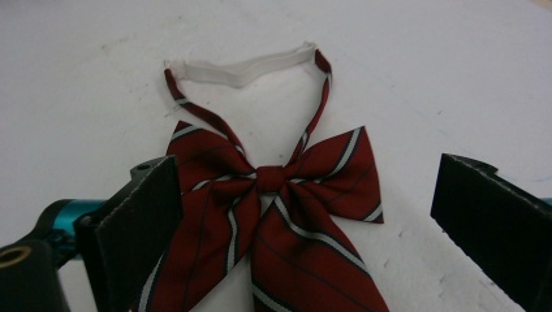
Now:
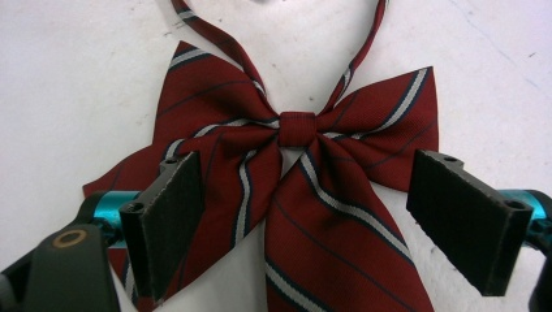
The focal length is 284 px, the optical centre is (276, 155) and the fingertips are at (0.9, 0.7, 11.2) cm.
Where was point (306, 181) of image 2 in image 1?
[280, 217]
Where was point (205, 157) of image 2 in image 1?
[201, 206]
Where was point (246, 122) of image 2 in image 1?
[231, 177]
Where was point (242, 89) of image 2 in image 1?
[227, 152]
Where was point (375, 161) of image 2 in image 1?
[331, 198]
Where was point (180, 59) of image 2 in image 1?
[179, 133]
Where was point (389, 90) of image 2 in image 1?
[335, 144]
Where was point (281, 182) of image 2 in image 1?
[261, 220]
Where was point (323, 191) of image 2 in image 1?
[294, 224]
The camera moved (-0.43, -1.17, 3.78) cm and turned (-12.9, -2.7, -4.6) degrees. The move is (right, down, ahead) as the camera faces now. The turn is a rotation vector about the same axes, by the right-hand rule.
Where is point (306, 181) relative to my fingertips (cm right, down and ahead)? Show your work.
Same point in image 1: (280, 217)
Lens distortion: small
Corrected for the turn = (280, 217) rotated by (12.9, 2.7, 4.6) degrees = (291, 153)
Parallax in y = 153 - 181 = -28 px
Pixels from centre = 153 - 155 = -2 px
Depth = (focal length × move down - pixels from centre × move ahead) / parallax = (284 × (-1.17) - (-2) × 3.78) / (-28) = (-332.28 - (-7.56)) / (-28) = -324.72 / (-28) = 11.6 cm
Right of the camera = (x - centre x) × depth / focal length = (306 - 276) × 11.6 / 284 = 1.2 cm
Down from the camera = (y - centre y) × depth / focal length = (181 - 155) × 11.6 / 284 = 1.1 cm
Offset = (right, down, depth) - fingertips = (1.2, 1.1, 11.6) - (0.9, 0.7, 11.2) = (0.3, 0.4, 0.4) cm
Is that point where the fingertips would close? yes
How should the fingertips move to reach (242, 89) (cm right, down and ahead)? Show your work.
Same point in image 1: (227, 152)
Lens distortion: small
Corrected for the turn = (227, 152) rotated by (12.9, 2.7, 4.6) degrees = (242, 84)
Parallax in y = 84 - 89 = -5 px, too small to triangulate
Depth ≈ 11.4 cm
Right of the camera = (x - centre x) × depth / focal length = (242 - 276) × 11.4 / 284 = -1.4 cm
Down from the camera = (y - centre y) × depth / focal length = (89 - 155) × 11.4 / 284 = -2.6 cm
Offset = (right, down, depth) - fingertips = (-1.4, -2.6, 11.4) - (0.9, 0.7, 11.2) = (-2.3, -3.3, 0.2) cm
Is that point where the fingertips would close? no
